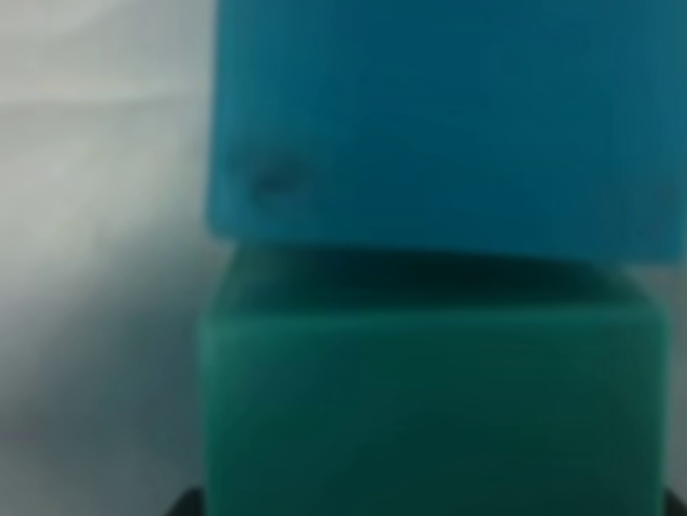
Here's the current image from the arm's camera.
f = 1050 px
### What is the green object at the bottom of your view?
A green block

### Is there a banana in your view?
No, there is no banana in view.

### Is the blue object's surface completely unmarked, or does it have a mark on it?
It has a dark smudge near its lower left corner.

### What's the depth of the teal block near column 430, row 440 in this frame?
0.097 m

